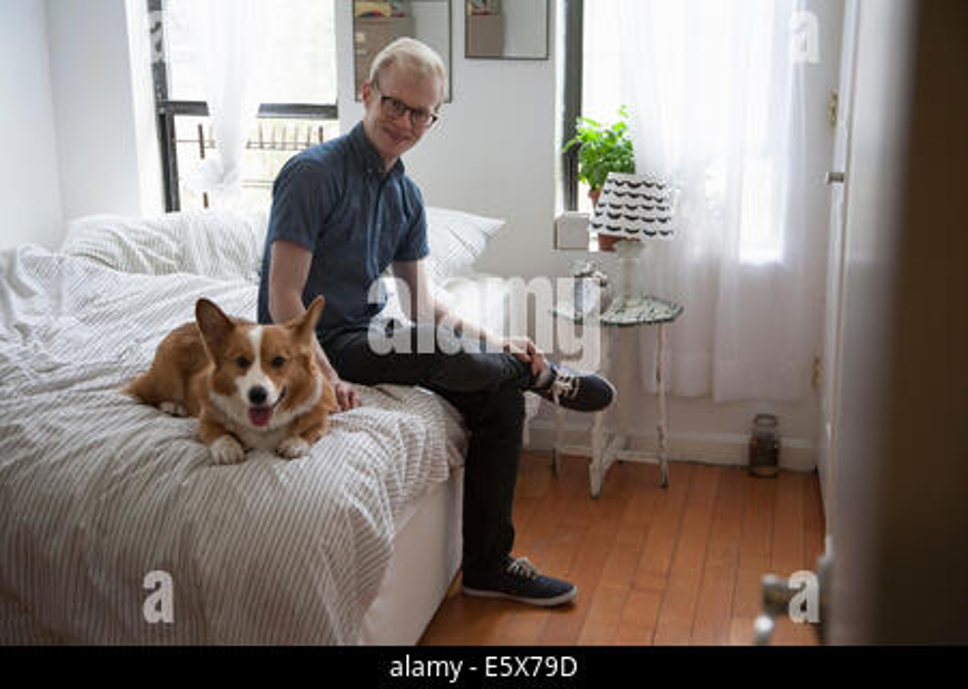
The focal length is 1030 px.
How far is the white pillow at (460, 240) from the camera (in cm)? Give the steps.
Edges: (427, 223), (504, 223)
Actual size ≈ 23.6 cm
Size in pixels = 504 - 427 = 77 px
Depth = focal length × actual size / size in pixels = 1030 × 23.6 / 77 = 315.7 cm
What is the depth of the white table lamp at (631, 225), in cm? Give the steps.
Edges: (663, 182), (613, 307)
Actual size ≈ 37.9 cm
Size in pixels = √((663 - 613)² + (307 - 182)²) = 135 px
Depth = focal length × actual size / size in pixels = 1030 × 37.9 / 135 = 289.2 cm
